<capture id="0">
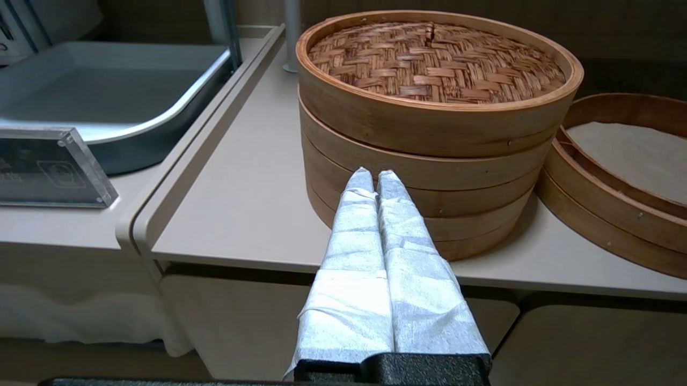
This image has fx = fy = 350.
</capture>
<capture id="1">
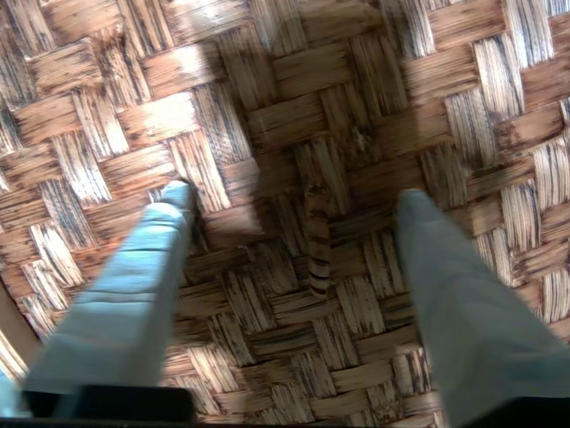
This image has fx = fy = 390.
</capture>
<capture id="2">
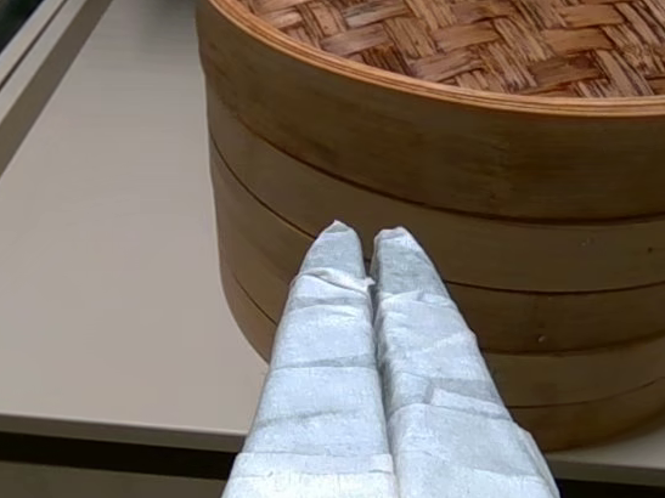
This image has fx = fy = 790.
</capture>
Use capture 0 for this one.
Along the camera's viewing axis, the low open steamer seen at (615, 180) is 32.4 cm out.
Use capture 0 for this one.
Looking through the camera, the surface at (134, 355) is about 72.2 cm away.
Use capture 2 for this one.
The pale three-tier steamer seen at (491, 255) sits 26.9 cm from the camera.
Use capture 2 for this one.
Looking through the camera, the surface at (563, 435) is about 33.0 cm away.
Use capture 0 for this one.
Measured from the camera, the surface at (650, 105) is 45.6 cm away.
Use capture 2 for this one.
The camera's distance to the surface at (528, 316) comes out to 28.3 cm.
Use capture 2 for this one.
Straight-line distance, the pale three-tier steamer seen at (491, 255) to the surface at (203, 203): 22.0 cm.
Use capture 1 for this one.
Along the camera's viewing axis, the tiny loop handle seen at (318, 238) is 14.0 cm out.
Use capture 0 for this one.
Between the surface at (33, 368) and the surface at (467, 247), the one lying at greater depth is the surface at (33, 368).
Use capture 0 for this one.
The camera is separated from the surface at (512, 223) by 34.9 cm.
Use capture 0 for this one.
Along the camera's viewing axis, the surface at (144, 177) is 43.7 cm out.
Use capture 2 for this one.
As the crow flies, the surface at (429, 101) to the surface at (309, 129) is 4.8 cm.
